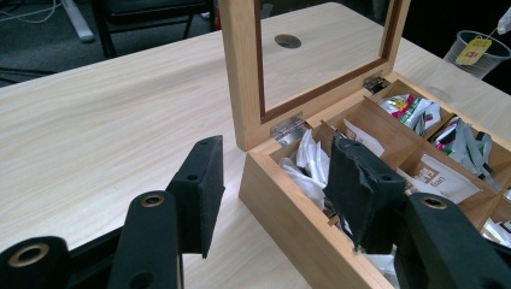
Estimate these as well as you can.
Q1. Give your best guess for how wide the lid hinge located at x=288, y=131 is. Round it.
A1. 2 cm

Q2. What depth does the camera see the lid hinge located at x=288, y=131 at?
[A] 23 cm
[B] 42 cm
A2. A

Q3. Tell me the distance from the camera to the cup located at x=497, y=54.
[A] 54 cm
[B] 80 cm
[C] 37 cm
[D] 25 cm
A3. C

